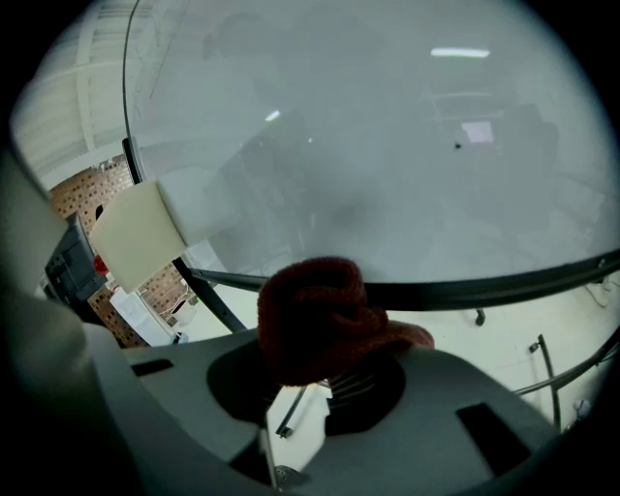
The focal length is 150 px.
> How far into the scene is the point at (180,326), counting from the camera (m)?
1.43 m
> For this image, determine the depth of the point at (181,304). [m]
1.51 m
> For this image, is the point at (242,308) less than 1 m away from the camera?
no
